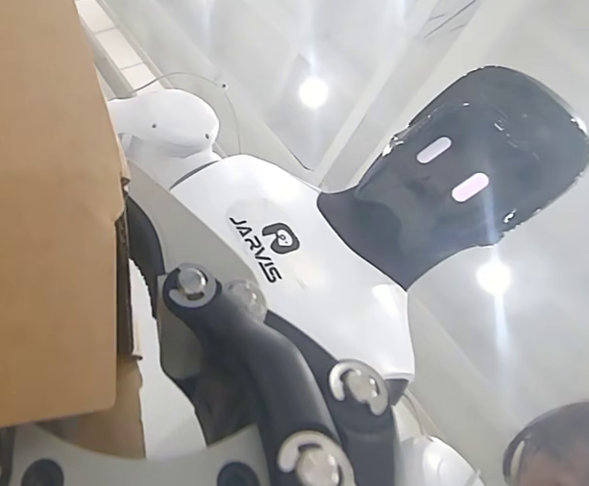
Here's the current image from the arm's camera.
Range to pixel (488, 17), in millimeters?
4244mm
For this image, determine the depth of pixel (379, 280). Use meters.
0.517m
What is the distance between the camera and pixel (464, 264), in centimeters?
496.4cm
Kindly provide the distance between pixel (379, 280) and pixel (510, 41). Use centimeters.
446.8cm
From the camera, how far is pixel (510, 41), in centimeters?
426.2cm
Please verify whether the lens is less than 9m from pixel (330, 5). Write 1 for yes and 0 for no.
1
